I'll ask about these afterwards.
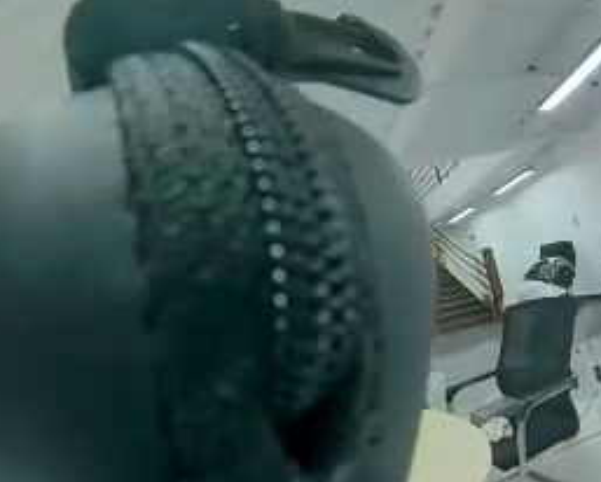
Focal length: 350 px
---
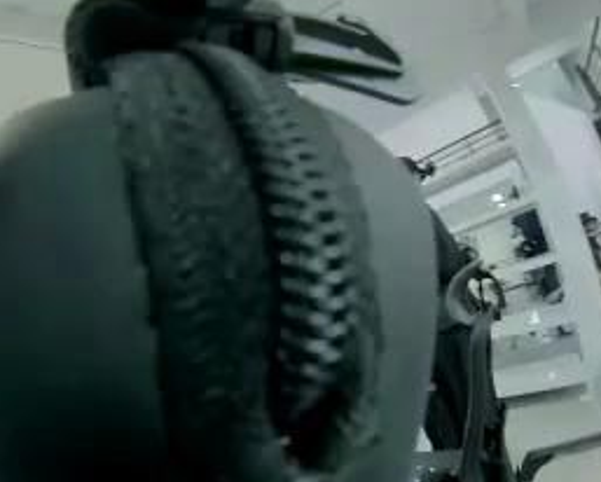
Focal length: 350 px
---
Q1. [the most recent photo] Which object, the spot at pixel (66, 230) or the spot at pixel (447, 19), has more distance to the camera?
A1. the spot at pixel (447, 19)

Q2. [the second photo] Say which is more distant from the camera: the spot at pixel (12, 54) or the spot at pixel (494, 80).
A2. the spot at pixel (494, 80)

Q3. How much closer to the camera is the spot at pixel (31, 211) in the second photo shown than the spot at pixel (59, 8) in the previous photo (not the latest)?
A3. 1.33 meters

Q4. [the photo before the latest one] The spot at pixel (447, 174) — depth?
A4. 7.34 meters

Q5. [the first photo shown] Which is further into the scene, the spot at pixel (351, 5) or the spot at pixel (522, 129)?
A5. the spot at pixel (522, 129)

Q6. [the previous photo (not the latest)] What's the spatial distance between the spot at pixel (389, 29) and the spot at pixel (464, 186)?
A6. 5.13 meters

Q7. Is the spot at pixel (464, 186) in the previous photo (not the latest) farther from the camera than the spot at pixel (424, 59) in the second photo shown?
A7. yes

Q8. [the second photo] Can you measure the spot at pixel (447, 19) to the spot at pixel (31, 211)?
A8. 3.40 meters

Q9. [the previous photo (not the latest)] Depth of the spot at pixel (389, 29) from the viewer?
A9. 2.45 meters

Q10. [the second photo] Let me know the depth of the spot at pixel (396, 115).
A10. 3.54 meters

